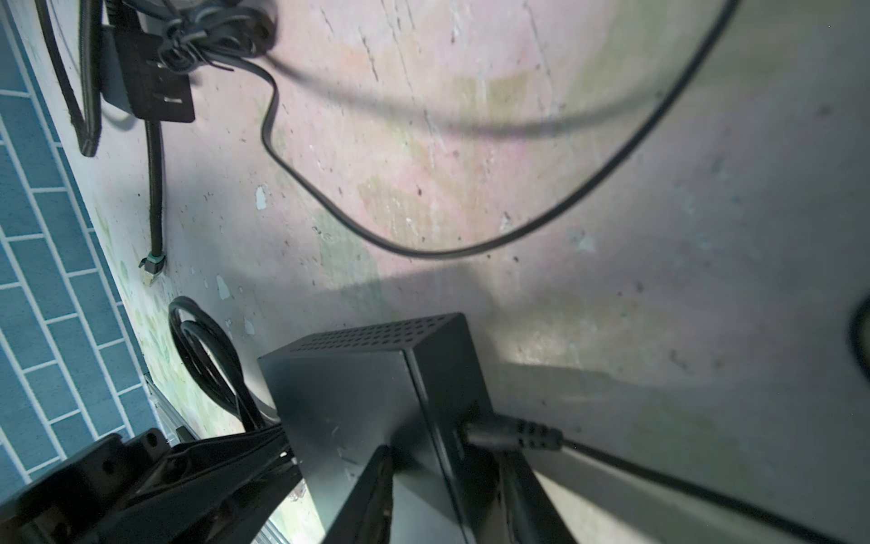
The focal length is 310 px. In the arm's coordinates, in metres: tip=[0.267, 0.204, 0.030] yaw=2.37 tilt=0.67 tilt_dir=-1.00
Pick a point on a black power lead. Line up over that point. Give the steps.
Black power lead: pixel (500, 433)
Where the gripper would land: (439, 459)
Error right in the picture ≈ 0.018 m
Error up in the picture ≈ 0.019 m
Picture right, in the arm's axes = (cos(yaw), sin(yaw)) = (cos(2.37), sin(2.37)) = (-0.717, 0.697)
Picture up, in the arm's axes = (-sin(yaw), cos(yaw)) = (-0.697, -0.717)
Move = error right · picture right + error up · picture up = 0.018 · (-0.717, 0.697) + 0.019 · (-0.697, -0.717) = (-0.026, -0.001) m
New position = tip + move = (0.267, 0.204) + (-0.026, -0.001) = (0.241, 0.203) m
Length of the move = √((-0.026)² + (-0.001)²) = 0.026 m
Already lined up (within 0.02 m)? 0.026 ≥ 0.02, so no
